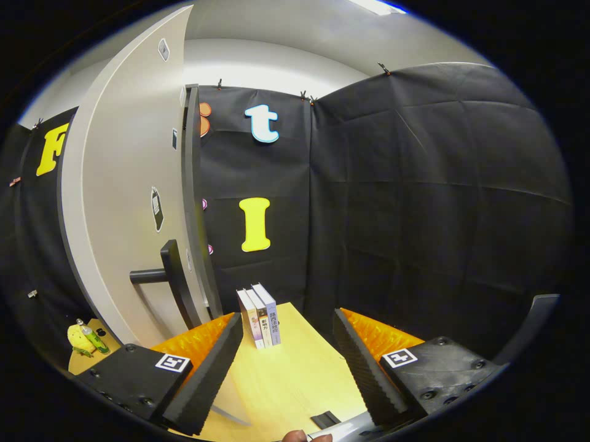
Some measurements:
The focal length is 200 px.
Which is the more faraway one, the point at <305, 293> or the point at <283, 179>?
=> The point at <305, 293>.
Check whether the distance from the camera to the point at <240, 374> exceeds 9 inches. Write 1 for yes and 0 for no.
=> 1
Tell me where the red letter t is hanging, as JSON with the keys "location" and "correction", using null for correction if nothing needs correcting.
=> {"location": "on the black curtain, near the top of the picture", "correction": "the letter t is blue with a pale edge, not red"}
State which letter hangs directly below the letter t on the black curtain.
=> a yellow letter I
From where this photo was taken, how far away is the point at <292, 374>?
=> ~17.6 inches.
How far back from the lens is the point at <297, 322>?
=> ~29.3 inches.
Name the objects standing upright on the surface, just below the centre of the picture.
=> books
